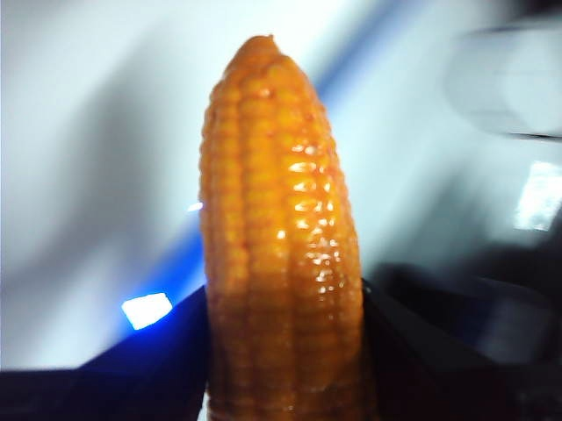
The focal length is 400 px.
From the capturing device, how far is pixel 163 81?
0.20 m

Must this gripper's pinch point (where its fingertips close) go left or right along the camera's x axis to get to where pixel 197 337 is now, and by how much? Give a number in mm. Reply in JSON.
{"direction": "left", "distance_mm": 23}

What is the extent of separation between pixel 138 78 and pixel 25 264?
0.335 ft

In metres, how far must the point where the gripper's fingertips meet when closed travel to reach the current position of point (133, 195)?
0.11

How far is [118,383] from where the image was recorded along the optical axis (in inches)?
3.32

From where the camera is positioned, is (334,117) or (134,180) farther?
(334,117)

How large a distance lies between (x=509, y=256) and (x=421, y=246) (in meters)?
0.13

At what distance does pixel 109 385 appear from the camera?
0.08 m

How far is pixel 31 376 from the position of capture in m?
0.06

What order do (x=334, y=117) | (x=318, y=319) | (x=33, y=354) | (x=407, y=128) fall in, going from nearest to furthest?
(x=318, y=319)
(x=33, y=354)
(x=334, y=117)
(x=407, y=128)

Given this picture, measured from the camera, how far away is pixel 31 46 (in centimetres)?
16.9

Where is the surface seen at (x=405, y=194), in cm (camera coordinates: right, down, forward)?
(9.3, -1.3, 31.7)

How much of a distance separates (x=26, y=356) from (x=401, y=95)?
28.9 cm

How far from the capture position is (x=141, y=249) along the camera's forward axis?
211 millimetres

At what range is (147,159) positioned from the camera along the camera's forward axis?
0.678 feet

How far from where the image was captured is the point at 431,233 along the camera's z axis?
337 mm

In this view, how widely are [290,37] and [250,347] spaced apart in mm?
205

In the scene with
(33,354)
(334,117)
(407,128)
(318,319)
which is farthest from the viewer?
(407,128)

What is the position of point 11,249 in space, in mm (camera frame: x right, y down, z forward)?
(-124, 17, 180)

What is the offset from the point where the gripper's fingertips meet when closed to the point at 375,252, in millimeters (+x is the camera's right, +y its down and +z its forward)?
(67, 5, 171)

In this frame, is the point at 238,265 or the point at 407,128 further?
the point at 407,128

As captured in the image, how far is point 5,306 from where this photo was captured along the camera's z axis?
0.592 ft

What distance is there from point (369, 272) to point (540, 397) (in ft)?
0.79

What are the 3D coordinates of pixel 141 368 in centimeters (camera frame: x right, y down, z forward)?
(-3.1, 3.4, 8.5)

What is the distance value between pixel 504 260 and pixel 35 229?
0.40m

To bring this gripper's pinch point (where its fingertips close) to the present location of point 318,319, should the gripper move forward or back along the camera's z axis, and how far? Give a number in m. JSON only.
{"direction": "back", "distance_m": 0.038}

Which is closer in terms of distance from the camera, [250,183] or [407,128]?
[250,183]
